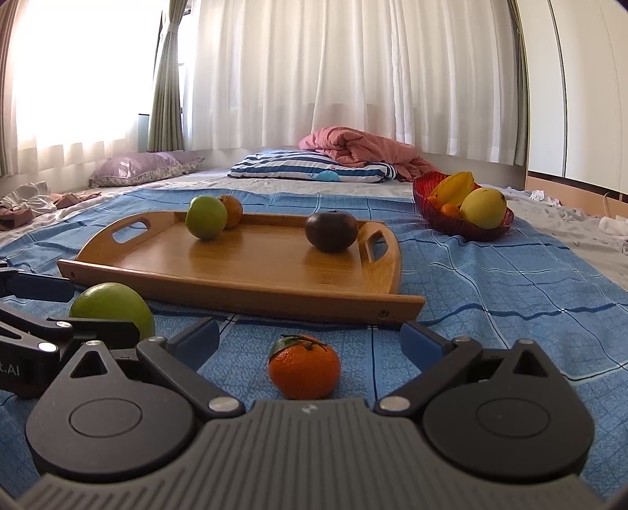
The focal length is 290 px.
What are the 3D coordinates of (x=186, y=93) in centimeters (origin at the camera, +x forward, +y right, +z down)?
(163.3, -83.0, -104.4)

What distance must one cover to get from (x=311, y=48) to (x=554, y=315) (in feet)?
6.035

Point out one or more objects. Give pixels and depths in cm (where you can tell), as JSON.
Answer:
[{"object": "large green fruit", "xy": [112, 309], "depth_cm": 14.2}, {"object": "small tangerine", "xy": [304, 367], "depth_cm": 14.1}, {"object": "orange fruit", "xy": [232, 209]}]

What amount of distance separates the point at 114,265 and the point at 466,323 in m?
0.366

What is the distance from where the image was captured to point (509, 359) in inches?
2.65

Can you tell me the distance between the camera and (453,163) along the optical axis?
5.238 feet

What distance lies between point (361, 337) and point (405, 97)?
1693 millimetres

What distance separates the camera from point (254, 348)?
0.188 m

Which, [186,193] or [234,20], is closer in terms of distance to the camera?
[186,193]

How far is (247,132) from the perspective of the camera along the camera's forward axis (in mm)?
1716

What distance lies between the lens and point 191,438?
0.150 feet

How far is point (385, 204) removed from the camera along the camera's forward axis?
25.44 inches

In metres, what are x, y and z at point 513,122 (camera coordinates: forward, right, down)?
(1.422, 1.306, -0.816)

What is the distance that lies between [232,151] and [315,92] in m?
0.644

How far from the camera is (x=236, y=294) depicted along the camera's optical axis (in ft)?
0.735

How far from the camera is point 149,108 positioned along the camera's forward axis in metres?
1.555

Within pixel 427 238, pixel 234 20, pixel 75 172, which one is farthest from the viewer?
pixel 234 20
